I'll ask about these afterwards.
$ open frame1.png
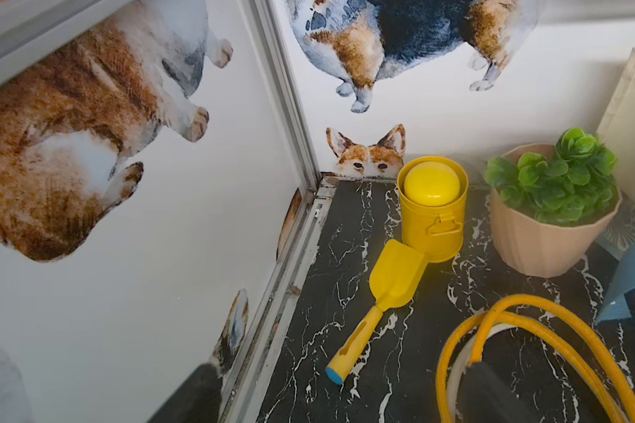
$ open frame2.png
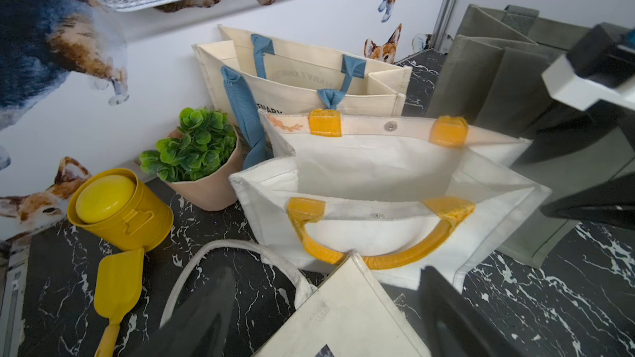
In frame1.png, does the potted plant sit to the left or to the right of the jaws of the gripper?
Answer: Right.
